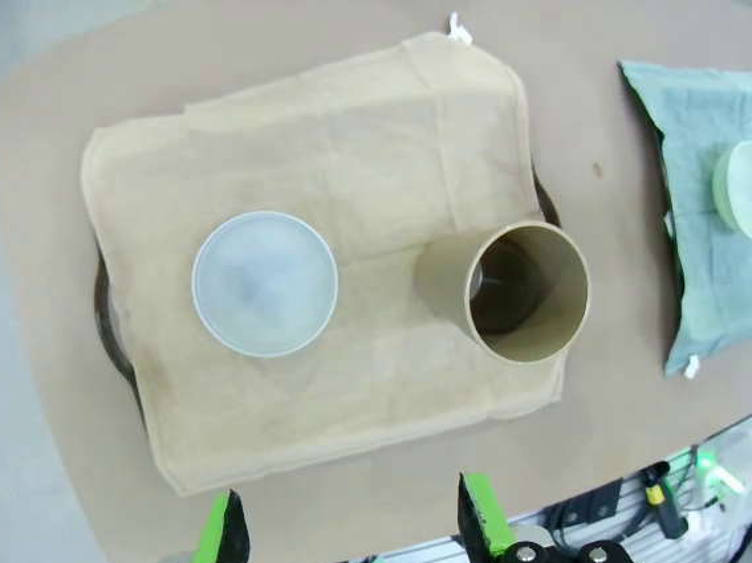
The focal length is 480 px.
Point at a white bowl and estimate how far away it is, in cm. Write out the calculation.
Position in the image: (263, 282)
Edge pixels: (191, 284), (337, 284)
Size in the image = 337 - 191 = 146 px
Physical size: about 12.6 cm
Distance = focal length * physical size / size in the image = 480 * 12.6 / 146 = 41.4 cm
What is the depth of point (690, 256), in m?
0.440
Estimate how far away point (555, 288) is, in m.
0.318
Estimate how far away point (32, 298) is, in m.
0.398
